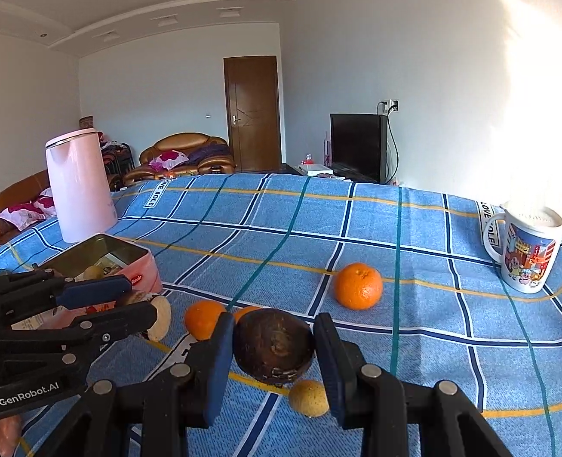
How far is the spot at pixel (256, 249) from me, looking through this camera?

roughly 13.7 inches

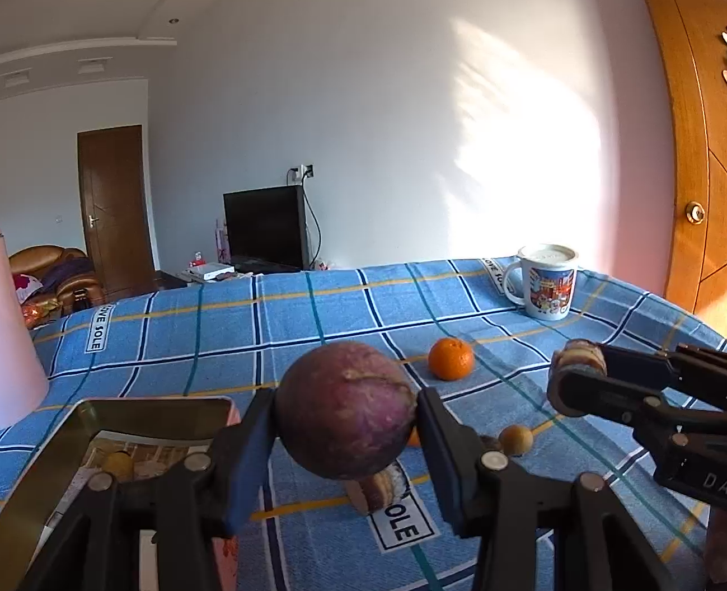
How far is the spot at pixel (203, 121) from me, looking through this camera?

roughly 93.9 inches

